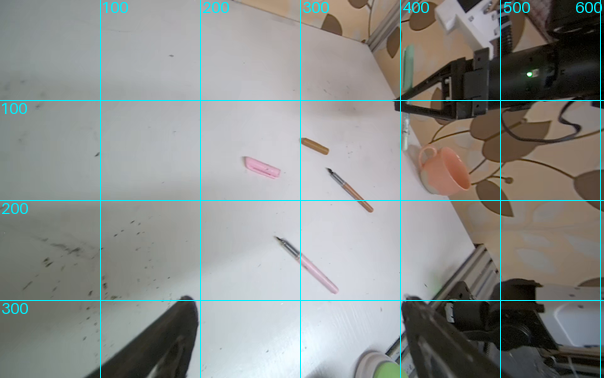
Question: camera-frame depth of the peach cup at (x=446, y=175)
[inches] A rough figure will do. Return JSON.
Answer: {"value_in": 20}

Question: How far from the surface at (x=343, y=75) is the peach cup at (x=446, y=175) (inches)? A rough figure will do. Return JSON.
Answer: {"value_in": 14}

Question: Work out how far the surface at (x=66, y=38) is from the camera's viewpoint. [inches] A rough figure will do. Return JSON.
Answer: {"value_in": 11}

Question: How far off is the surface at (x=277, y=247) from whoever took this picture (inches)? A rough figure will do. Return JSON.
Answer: {"value_in": 12}

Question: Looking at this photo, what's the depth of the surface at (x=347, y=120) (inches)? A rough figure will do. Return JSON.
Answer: {"value_in": 20}

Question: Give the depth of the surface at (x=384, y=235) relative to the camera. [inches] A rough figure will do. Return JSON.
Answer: {"value_in": 17}

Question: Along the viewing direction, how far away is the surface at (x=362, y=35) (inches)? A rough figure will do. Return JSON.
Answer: {"value_in": 29}

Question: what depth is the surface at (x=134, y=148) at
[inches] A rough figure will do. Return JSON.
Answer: {"value_in": 10}

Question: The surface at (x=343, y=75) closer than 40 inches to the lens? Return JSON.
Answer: {"value": true}

